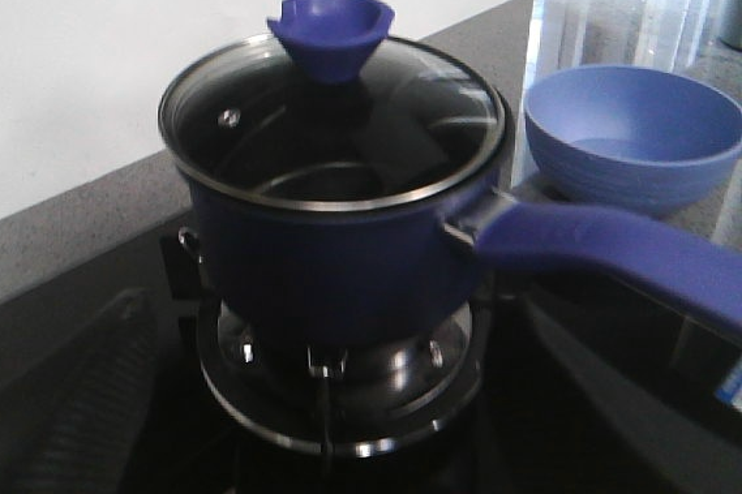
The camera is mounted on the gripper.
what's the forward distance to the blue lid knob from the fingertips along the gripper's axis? Roughly 17.7 cm
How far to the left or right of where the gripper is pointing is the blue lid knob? 0.7 cm right
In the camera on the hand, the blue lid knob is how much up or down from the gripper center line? 1.7 cm up
